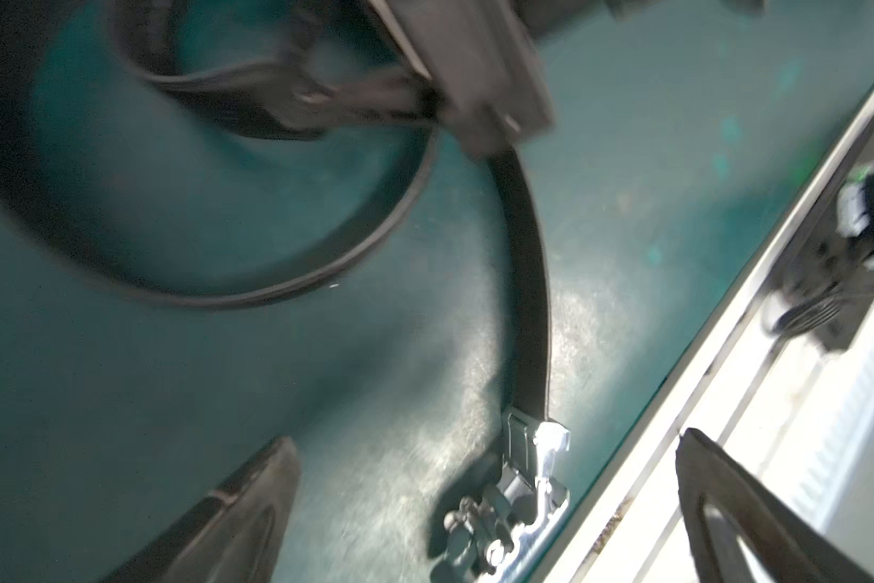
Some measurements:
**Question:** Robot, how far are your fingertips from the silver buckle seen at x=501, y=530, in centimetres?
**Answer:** 2.8 centimetres

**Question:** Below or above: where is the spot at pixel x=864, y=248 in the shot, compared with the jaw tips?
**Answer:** above

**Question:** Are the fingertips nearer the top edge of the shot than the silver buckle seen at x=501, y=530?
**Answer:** yes

